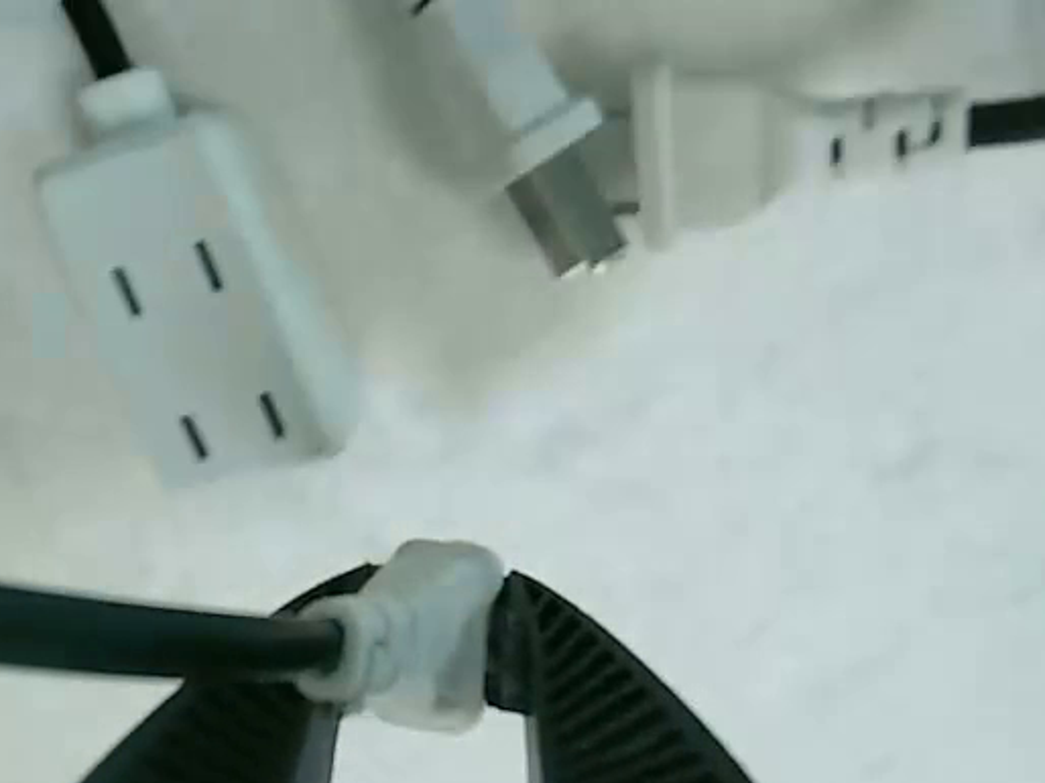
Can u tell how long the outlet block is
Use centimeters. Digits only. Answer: 5.7
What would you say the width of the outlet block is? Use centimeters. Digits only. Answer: 2.7
